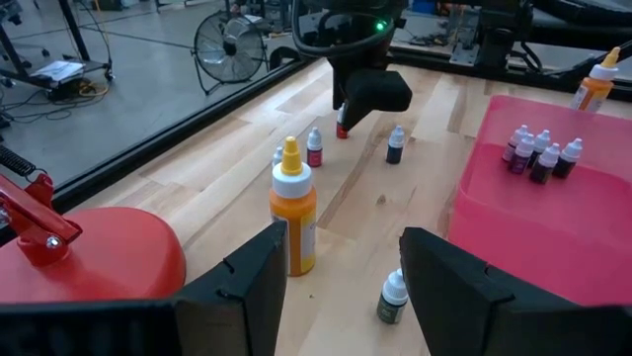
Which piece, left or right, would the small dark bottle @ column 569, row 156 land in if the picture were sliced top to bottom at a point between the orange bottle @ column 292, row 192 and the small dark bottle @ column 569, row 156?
Right.
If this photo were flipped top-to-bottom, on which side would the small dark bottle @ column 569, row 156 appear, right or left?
Right.
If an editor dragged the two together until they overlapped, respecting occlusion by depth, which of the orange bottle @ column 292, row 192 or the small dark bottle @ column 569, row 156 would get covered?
The small dark bottle.
